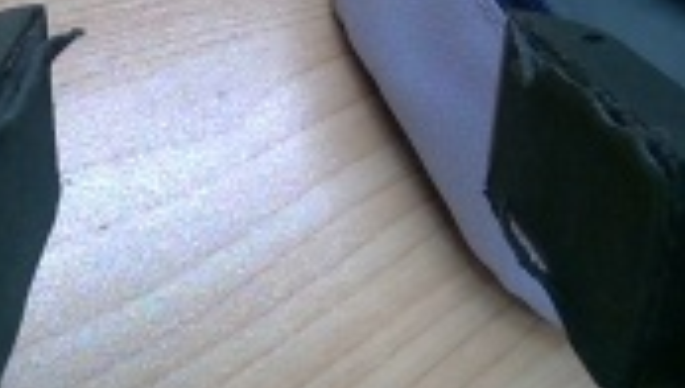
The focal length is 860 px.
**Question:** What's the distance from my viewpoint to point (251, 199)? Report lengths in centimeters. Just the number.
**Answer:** 16.7

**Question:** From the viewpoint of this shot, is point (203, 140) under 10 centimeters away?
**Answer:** No.

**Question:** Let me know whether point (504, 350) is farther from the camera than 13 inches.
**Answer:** No.

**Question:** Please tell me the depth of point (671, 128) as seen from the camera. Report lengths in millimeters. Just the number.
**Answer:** 84

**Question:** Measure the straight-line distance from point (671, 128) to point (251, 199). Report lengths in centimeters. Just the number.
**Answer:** 9.7

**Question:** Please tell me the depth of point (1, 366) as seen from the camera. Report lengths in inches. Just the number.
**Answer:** 3.4

